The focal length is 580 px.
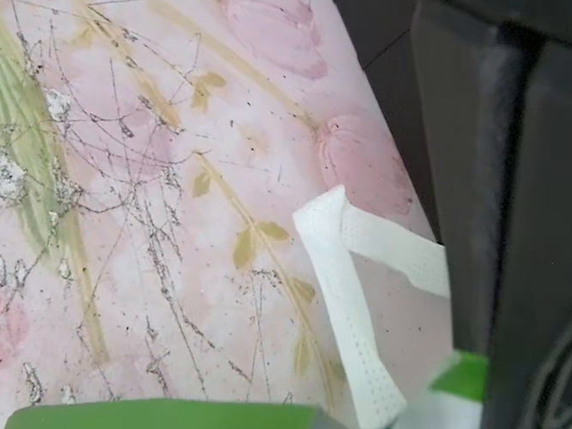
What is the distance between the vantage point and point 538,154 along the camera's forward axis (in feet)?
0.221

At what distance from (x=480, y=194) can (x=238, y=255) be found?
1.089ft

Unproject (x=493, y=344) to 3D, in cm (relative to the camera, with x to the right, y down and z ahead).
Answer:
(3.4, 1.9, 9.0)

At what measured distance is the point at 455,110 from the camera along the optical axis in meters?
0.079

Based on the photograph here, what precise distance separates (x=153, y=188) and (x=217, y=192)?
1.73 inches

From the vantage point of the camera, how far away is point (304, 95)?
48.9 cm

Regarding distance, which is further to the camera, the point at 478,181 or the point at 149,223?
the point at 149,223

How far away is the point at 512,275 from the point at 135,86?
362mm

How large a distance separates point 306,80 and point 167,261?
0.196 meters

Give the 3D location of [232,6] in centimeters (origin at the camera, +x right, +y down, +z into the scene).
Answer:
(-3.9, -15.9, 47.5)

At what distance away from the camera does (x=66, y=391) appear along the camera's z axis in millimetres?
331

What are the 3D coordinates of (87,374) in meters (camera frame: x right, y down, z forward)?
(-0.099, 0.076, 0.337)

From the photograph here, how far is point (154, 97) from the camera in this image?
1.352ft

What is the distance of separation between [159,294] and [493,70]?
0.322 m

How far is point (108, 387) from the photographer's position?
341 mm

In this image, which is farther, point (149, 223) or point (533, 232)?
point (149, 223)

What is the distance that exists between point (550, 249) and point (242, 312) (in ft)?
1.093

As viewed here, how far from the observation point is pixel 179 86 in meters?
0.425

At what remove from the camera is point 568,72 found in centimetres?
6.0

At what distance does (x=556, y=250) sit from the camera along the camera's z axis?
0.230 ft
